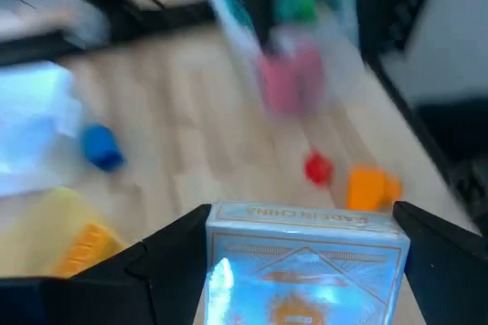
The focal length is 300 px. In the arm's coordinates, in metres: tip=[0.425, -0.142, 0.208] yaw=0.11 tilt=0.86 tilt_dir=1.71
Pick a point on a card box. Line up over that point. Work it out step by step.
Card box: at (308, 269)
Going straight down, the gripper lands at: (304, 214)
Offset right in the image ≈ 0.000 m
Offset up in the image ≈ -0.021 m
Image right, in the arm's axes = (cos(yaw), sin(yaw)) = (cos(0.11), sin(0.11)) = (0.994, 0.110)
Image up, in the arm's axes = (-sin(yaw), cos(yaw)) = (-0.110, 0.994)
Move = offset right × image right + offset up × image up = 0.000 × (0.994, 0.110) + (-0.021) × (-0.110, 0.994) = (0.002, -0.021) m
Target = tip + move = (0.425, -0.142) + (0.002, -0.021) = (0.427, -0.163) m
Distance to move = √(0.002² + (-0.021)²) = 0.021 m
Lined up to begin with (within 0.02 m)? 0.021 ≥ 0.02, so no
